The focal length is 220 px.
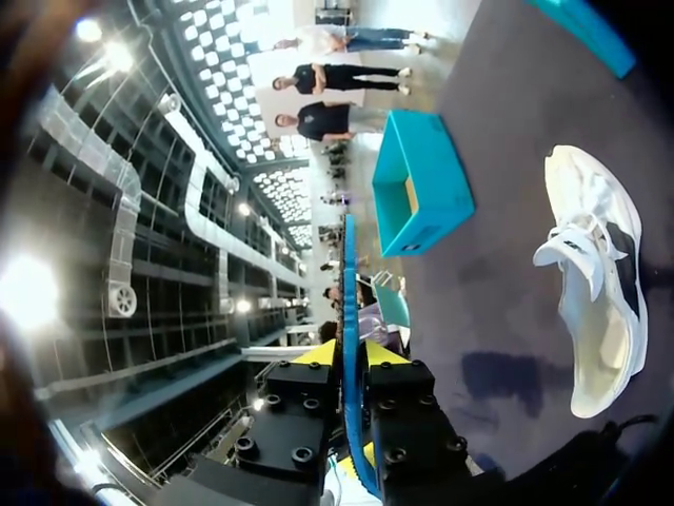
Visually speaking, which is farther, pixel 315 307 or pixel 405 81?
pixel 315 307

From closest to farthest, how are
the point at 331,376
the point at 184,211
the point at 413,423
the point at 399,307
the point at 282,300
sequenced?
the point at 413,423 < the point at 331,376 < the point at 399,307 < the point at 184,211 < the point at 282,300

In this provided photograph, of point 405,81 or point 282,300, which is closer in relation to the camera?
point 405,81

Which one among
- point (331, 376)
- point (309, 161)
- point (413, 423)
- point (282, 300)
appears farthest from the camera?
point (282, 300)

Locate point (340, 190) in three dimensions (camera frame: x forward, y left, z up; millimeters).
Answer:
(6962, 351, 2241)

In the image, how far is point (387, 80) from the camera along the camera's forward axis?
2405 millimetres

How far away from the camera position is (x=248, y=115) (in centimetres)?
438.6

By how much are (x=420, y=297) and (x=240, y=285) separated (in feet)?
21.87

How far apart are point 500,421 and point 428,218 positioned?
1.560ft

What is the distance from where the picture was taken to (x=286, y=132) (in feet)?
15.95

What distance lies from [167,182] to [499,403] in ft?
19.66

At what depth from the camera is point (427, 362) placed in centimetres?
73.2

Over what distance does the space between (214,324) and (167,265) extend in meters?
2.25

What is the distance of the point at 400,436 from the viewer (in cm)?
5.1

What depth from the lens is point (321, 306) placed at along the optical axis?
7.25m

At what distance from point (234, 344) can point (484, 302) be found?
7162 mm

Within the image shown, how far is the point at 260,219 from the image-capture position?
6.91m

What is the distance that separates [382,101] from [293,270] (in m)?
5.97

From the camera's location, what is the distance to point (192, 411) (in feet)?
10.65

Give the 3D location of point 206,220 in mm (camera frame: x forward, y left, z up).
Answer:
(4762, 3708, 986)

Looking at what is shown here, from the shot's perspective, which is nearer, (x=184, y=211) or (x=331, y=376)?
(x=331, y=376)

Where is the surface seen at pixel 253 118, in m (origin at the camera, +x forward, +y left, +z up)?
(4.519, 2.560, 3.665)

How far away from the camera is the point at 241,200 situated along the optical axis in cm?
619.4
